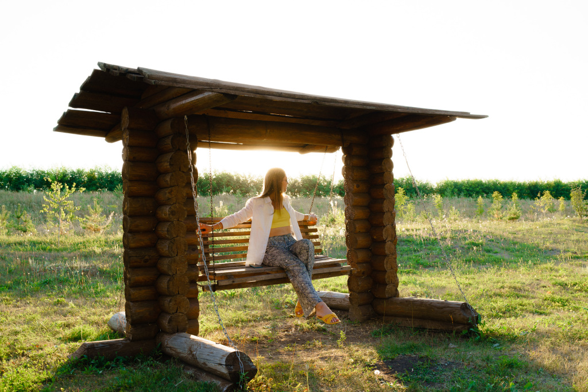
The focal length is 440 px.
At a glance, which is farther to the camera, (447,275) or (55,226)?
(55,226)

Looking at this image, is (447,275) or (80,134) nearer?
(80,134)

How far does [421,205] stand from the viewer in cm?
2477

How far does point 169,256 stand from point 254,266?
117 centimetres

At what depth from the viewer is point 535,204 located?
2591cm

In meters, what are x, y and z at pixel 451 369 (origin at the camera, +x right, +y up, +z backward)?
(1.71, -1.90, -4.83)

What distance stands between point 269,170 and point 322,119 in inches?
51.3

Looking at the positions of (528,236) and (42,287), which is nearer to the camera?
(42,287)

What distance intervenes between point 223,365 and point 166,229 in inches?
71.5

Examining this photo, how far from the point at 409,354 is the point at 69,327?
16.5ft

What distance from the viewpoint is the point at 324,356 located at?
18.1ft

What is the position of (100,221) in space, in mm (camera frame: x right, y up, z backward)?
(-6444, -840, -14742)

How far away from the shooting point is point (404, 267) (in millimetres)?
11344

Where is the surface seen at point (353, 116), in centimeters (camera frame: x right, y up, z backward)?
(91, 122, -676)

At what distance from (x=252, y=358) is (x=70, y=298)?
4859 millimetres

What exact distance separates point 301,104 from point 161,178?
2.07m

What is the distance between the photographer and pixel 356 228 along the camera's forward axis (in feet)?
23.3

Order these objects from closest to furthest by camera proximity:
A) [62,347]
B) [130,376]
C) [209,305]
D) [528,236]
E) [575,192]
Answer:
[130,376]
[62,347]
[209,305]
[528,236]
[575,192]

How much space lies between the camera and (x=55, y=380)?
4738mm

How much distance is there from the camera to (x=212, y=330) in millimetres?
6762

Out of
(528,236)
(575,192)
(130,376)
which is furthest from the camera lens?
(575,192)

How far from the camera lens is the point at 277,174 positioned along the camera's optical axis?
6.13 metres

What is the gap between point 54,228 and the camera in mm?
15656
